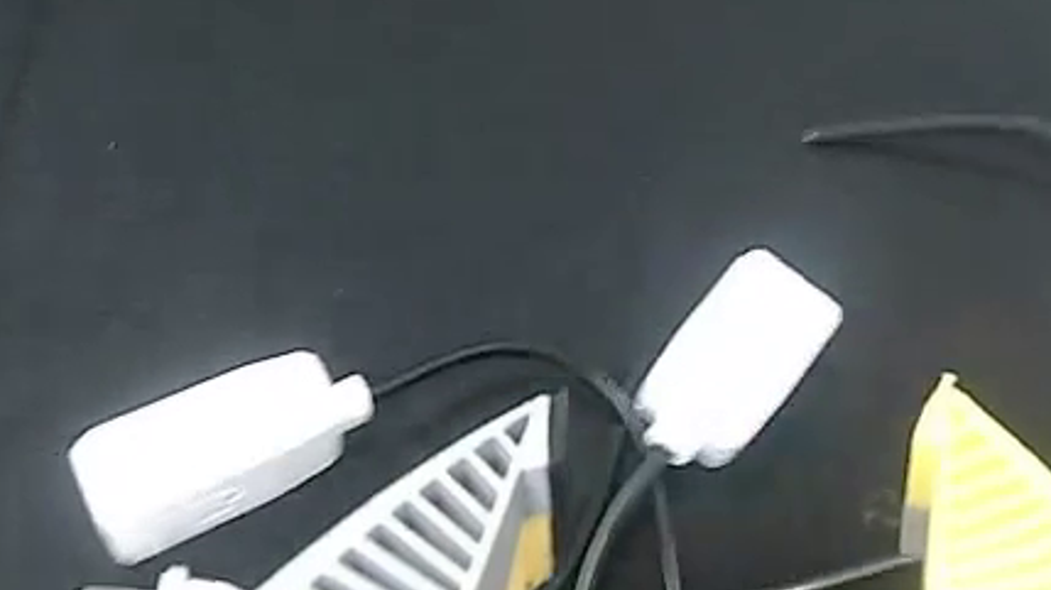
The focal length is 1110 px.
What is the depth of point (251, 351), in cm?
26.5
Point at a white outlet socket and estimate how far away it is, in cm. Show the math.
Position in the image: (738, 356)
Edges: (681, 323), (782, 404)
Size in pixels = sqrt((782 - 681)^2 + (404 - 323)^2) = 129 px
Actual size ≈ 3.2 cm
Distance = focal length * actual size / size in pixels = 1110 * 3.2 / 129 = 27.5 cm
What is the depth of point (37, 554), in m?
0.232
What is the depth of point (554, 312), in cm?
29.0
